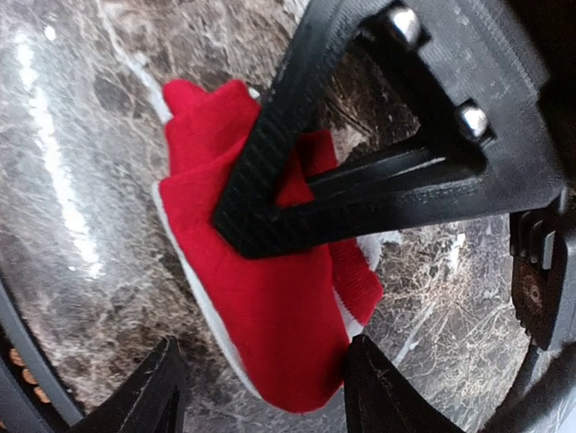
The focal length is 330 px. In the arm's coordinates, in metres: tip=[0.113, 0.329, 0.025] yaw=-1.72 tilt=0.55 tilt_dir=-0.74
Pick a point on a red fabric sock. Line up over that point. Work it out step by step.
Red fabric sock: pixel (288, 309)
Going straight down, the gripper lands at: (263, 369)
Error right in the picture: about 0.004 m
Error up in the picture: about 0.024 m
Picture right, in the arm's axes = (cos(yaw), sin(yaw)) = (cos(-1.72), sin(-1.72)) = (-0.149, -0.989)
Picture up, in the arm's axes = (-sin(yaw), cos(yaw)) = (0.989, -0.149)
Move = error right * picture right + error up * picture up = 0.004 * (-0.149, -0.989) + 0.024 * (0.989, -0.149) = (0.023, -0.008) m
New position = tip + move = (0.113, 0.329) + (0.023, -0.008) = (0.136, 0.321) m
Length of the move = sqrt(0.023^2 + (-0.008)^2) = 0.024 m
Lined up to begin with (within 0.02 m)? 0.024 >= 0.02, so no
